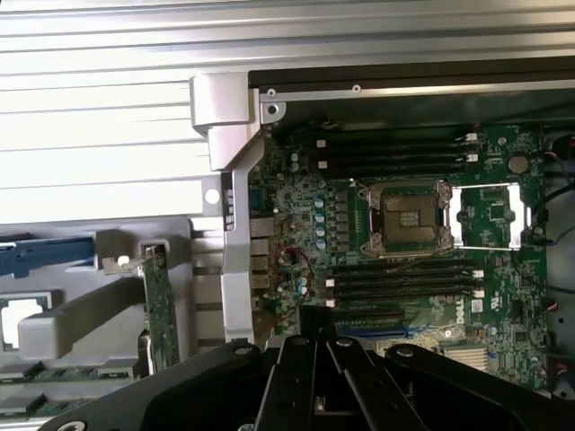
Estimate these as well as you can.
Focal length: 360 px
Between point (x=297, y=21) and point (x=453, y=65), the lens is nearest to point (x=453, y=65).
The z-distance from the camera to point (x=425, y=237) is thirty-six centimetres.
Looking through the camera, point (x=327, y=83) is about twenty centimetres away.
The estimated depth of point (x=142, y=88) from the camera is thirty-seven centimetres.
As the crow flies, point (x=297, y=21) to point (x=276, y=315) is thirty-one centimetres.
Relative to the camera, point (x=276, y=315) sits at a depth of thirty-six centimetres.
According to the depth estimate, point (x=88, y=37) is thirty-seven centimetres from the camera.
